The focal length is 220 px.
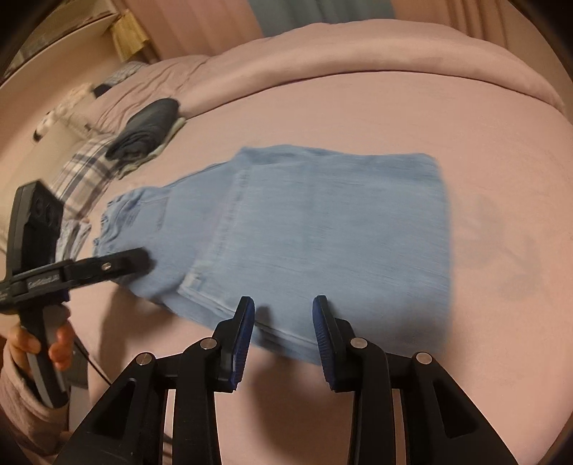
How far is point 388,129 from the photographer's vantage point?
8.63 inches

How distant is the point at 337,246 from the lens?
14.3 centimetres

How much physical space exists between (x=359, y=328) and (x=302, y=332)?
3.3 centimetres

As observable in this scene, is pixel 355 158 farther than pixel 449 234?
Yes

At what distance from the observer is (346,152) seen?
0.214 meters

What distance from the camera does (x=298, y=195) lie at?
17.8 centimetres

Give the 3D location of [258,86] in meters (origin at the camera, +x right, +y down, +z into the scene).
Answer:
(-0.066, -0.409, 0.458)

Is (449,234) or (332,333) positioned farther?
(449,234)

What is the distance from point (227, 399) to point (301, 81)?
59.8 cm

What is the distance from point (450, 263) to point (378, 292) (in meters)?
0.056

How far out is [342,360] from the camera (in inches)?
2.73

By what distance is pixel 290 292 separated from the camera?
0.137m

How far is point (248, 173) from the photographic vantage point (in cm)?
21.9

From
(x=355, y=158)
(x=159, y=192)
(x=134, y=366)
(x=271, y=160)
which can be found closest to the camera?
(x=134, y=366)

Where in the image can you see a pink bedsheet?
(484, 143)

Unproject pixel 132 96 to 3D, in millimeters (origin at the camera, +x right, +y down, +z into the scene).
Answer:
(-686, -672, 641)

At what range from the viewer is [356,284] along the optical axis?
12.5 cm

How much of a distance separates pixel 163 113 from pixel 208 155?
0.340 metres
